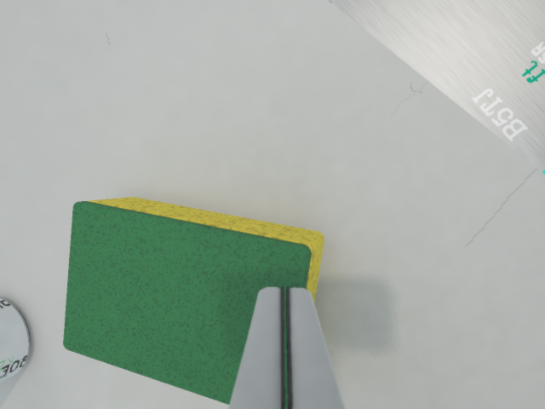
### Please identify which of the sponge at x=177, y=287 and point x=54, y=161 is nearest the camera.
the sponge at x=177, y=287

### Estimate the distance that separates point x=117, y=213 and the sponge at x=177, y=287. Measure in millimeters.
I'd say 42mm.

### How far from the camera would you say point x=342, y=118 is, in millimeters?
It's roughly 166mm from the lens.

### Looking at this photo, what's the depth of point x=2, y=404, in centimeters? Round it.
Roughly 24cm.

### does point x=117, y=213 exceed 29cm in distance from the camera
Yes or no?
No

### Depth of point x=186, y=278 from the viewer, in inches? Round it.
Maybe 6in.

